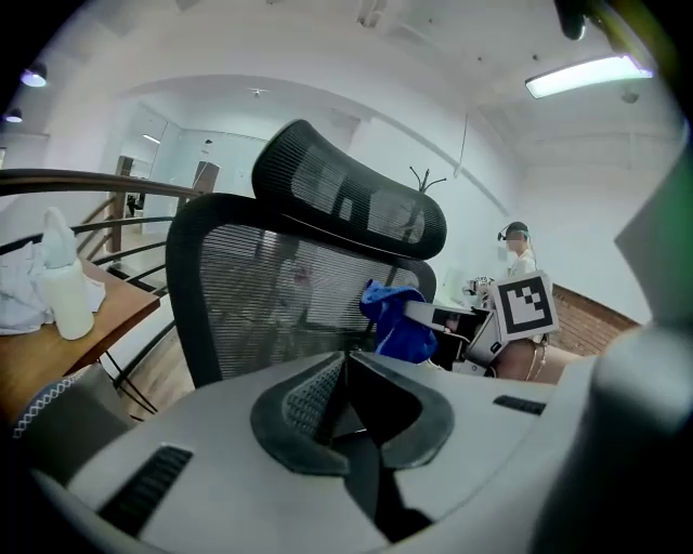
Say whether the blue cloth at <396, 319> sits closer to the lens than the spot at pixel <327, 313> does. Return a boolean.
True

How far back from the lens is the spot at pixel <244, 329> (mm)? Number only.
217

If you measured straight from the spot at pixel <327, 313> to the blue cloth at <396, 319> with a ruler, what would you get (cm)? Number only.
12.1

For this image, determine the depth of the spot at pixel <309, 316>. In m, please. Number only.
0.270

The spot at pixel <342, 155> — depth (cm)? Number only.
23.2

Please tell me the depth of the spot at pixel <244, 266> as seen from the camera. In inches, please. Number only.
8.1

